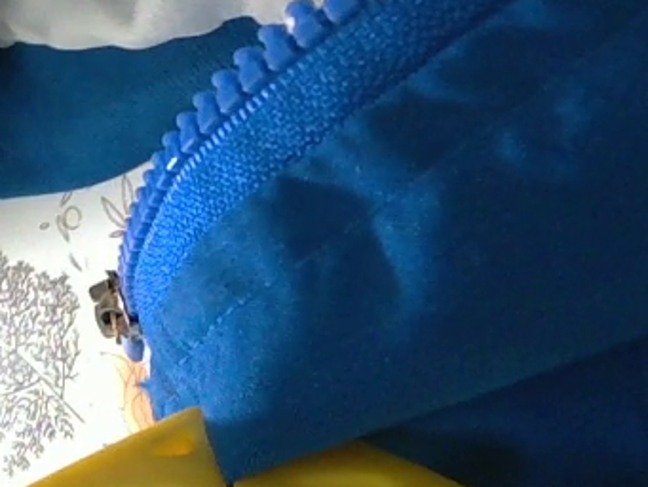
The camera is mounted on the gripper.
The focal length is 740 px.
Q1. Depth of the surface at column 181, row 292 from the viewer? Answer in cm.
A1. ~7.9 cm

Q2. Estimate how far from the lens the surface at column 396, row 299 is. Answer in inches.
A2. ~2.7 in

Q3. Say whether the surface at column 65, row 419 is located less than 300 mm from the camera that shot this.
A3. Yep

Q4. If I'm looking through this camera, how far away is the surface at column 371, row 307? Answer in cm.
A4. ~7.0 cm

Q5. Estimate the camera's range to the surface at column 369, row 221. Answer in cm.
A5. ~7.0 cm

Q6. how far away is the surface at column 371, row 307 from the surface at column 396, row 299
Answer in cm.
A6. ~0.2 cm

